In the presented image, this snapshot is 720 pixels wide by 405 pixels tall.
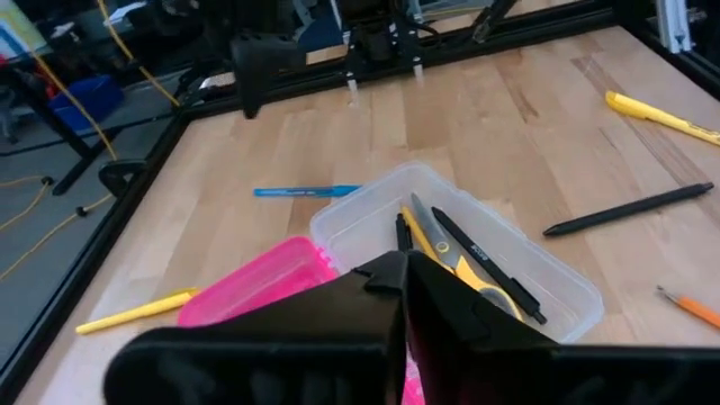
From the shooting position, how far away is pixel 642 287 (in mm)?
264

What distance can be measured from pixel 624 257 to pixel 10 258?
9.210ft

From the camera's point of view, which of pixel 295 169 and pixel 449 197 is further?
pixel 295 169

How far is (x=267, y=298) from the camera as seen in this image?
0.331m

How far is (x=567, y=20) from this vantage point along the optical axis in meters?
0.541

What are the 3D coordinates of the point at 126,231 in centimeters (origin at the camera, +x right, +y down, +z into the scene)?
(-30.8, 3.3, 47.1)

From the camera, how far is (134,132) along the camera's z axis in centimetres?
284.5

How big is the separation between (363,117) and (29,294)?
2130mm

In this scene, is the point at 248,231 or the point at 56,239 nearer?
the point at 248,231

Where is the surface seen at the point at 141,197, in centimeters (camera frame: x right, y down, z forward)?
(-31.6, -1.2, 51.5)

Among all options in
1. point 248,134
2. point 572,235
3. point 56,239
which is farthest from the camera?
point 56,239

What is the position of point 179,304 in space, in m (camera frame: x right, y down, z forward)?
(-0.181, 0.097, 0.356)

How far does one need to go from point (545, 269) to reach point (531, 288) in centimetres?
2.1

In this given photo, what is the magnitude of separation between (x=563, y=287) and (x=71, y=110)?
3596mm

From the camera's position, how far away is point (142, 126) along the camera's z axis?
2895 mm

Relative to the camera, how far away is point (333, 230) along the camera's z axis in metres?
0.355

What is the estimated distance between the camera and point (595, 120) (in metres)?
0.399

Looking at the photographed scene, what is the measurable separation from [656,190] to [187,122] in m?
0.676

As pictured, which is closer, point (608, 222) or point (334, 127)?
point (608, 222)

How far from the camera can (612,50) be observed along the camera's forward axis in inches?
19.17

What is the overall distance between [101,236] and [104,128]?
10.557 feet

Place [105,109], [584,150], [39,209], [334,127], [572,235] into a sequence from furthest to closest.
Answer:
[105,109], [39,209], [334,127], [584,150], [572,235]

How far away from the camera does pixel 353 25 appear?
1.829ft
